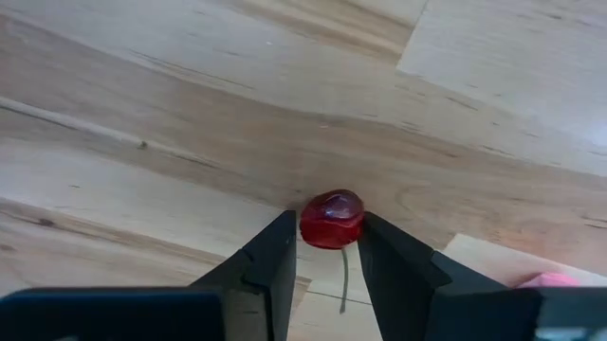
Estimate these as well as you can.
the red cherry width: 2.0 centimetres
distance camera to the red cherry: 9.8 centimetres
